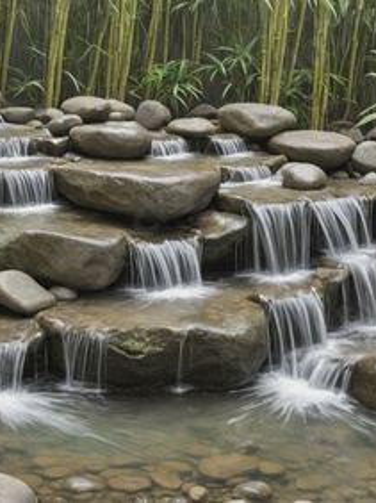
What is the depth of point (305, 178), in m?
4.738
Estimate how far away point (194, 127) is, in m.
5.641
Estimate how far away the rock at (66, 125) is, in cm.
521.1
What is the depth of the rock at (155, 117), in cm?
607.0
